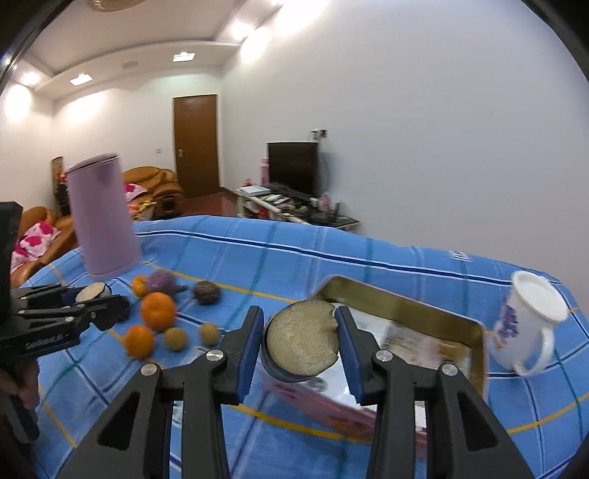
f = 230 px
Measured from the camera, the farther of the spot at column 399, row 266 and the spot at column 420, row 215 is the spot at column 420, row 215.
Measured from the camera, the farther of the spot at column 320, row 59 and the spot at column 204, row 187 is the spot at column 204, row 187.
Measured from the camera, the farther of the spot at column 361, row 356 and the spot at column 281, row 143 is the spot at column 281, row 143.
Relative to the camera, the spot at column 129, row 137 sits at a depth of 2.9 m.
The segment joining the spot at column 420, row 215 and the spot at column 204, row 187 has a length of 4.1 m.
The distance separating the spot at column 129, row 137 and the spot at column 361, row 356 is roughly 4.7 m.
